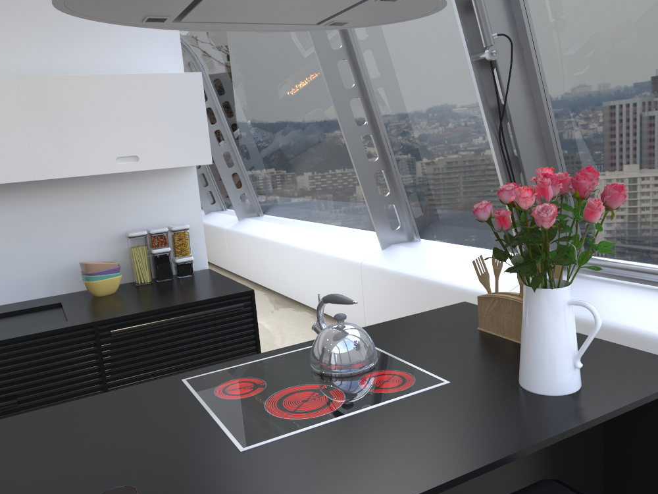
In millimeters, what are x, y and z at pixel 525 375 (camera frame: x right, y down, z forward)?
(533, 347, 1585)

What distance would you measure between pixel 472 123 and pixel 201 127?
1668mm

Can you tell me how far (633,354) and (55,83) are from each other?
2828mm

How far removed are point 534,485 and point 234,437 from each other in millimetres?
728

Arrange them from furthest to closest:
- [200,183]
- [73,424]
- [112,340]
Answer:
[200,183] > [112,340] > [73,424]

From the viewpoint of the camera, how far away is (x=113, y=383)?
9.12 ft

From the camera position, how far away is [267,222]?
7.13m

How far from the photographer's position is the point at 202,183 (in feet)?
30.0

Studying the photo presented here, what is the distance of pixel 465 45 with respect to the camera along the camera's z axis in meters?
3.02

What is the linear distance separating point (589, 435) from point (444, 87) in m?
2.46

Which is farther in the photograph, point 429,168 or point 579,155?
point 429,168

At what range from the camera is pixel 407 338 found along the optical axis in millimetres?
2097

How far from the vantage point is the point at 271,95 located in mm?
5986

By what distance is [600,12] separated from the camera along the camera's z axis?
2660 millimetres

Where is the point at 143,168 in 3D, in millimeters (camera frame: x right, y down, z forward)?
(-1017, -430, 3189)

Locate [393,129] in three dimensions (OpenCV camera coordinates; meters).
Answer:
(0.49, -0.89, 4.43)

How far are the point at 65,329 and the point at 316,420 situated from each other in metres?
1.62

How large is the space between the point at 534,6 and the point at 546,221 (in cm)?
203

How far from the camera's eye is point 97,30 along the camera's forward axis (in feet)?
10.9

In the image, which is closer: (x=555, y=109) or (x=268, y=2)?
(x=268, y=2)

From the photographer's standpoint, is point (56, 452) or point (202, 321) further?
point (202, 321)

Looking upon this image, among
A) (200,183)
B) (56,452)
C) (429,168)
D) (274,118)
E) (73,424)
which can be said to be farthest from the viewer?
(200,183)

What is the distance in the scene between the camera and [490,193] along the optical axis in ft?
12.5
